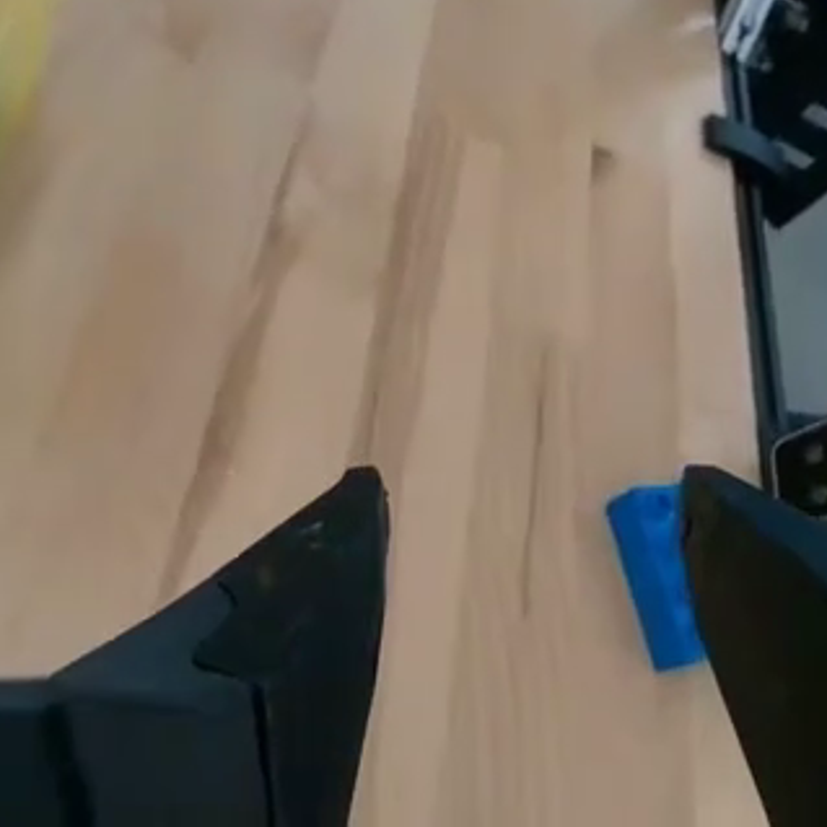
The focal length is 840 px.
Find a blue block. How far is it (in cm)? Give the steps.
Position in the image: (659, 574)
Edges: (641, 485), (669, 669)
Size in pixels = sqrt((669 - 641)^2 + (669 - 485)^2) = 186 px
Real size ≈ 6.5 cm
Distance from the camera = focal length * real size / size in pixels = 840 * 6.5 / 186 = 29.4 cm
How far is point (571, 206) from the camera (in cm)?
39.4
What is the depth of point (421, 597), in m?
0.27
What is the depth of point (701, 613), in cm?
9.8
